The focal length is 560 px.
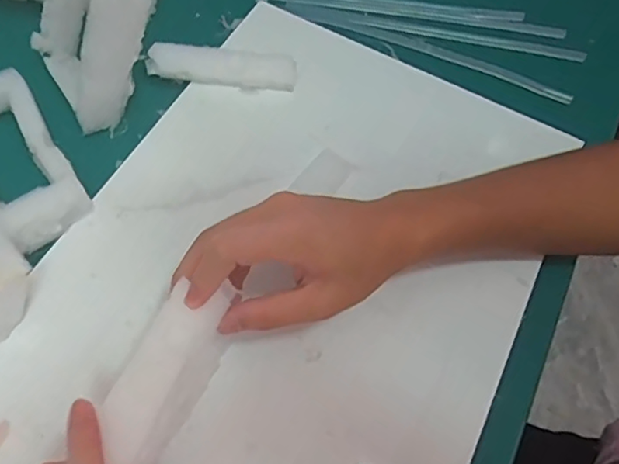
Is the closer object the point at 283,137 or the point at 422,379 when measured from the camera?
the point at 422,379

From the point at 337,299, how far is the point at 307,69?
0.726ft

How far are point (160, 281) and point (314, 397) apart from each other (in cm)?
12.5

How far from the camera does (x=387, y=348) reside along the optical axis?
14.88 inches

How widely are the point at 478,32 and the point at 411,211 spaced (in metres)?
0.253

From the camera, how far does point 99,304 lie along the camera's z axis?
1.195 ft

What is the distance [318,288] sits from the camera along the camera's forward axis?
31.7 cm

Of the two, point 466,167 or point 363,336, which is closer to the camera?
point 363,336

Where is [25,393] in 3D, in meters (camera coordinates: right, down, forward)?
(-0.174, 0.099, 0.336)

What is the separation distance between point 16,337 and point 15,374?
2.2 centimetres

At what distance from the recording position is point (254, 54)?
45.1 cm

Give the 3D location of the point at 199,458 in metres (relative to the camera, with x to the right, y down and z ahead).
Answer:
(-0.065, 0.133, 0.334)

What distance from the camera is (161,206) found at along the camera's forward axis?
39.8 cm

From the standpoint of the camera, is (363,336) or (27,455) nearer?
(27,455)

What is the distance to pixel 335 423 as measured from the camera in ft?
1.157

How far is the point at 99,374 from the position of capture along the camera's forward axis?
347 mm

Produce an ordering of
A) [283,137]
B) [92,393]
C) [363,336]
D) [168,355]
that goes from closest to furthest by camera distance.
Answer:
1. [168,355]
2. [92,393]
3. [363,336]
4. [283,137]

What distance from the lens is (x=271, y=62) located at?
1.482 feet

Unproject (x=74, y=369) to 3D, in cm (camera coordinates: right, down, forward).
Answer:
(-14.8, 8.6, 34.6)

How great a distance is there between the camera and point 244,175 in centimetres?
41.7

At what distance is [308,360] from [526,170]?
0.193 metres

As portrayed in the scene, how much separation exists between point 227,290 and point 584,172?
0.248 meters

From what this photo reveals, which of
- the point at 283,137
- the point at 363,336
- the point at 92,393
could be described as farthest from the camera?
the point at 283,137
